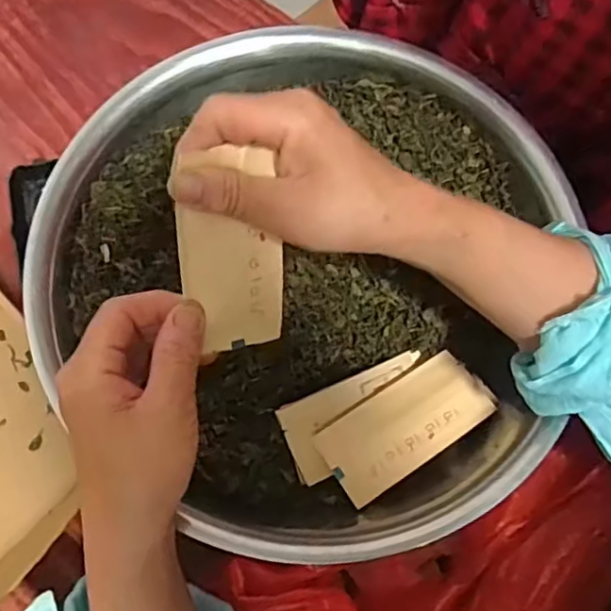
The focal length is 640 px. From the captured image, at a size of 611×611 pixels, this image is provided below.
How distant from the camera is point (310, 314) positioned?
0.412 metres

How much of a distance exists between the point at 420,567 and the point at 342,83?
0.336 meters

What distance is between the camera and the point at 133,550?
0.290 m

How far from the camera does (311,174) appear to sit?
0.293m

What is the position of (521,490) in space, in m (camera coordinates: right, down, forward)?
(0.133, 0.114, 0.394)

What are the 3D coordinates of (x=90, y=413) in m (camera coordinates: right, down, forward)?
(-0.098, 0.049, 0.293)

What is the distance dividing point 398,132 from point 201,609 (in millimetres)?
322

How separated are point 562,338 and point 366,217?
11.9 centimetres

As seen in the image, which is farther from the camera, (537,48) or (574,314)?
(537,48)

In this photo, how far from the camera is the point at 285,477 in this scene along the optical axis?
0.408 m

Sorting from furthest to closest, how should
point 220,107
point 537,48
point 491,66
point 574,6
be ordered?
point 491,66 → point 537,48 → point 574,6 → point 220,107

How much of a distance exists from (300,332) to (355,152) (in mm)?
150

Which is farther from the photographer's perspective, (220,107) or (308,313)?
(308,313)

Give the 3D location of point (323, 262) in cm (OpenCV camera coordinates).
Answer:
(1.2, -2.8, 41.4)

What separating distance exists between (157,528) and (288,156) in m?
0.181

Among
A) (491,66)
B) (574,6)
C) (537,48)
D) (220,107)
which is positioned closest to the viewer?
(220,107)

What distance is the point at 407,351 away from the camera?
0.440 meters

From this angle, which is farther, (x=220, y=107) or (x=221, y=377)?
(x=221, y=377)

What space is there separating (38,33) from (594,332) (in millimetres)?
512

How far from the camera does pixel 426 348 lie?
436mm

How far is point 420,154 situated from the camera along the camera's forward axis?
429mm

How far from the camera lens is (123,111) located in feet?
1.354

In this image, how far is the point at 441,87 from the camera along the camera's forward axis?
43.9 cm
